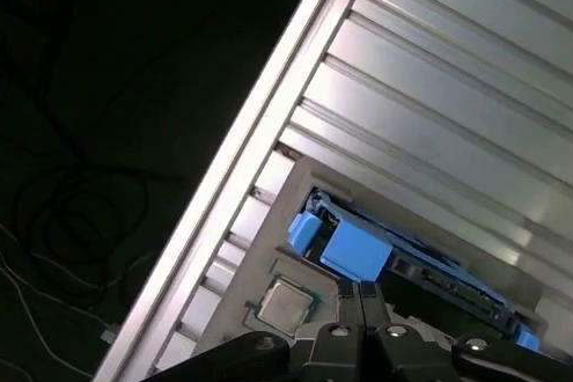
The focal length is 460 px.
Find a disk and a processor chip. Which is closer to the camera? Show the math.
Disk: pixel (426, 272), depth ≈ 20.6 cm
Processor chip: pixel (285, 303), depth ≈ 33.5 cm
Comparison: 20.6 < 33.5
Closer: disk
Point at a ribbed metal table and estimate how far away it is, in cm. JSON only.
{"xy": [513, 71], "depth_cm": 36.7}
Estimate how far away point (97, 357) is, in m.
1.16
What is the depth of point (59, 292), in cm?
116.5
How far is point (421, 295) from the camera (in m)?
0.20
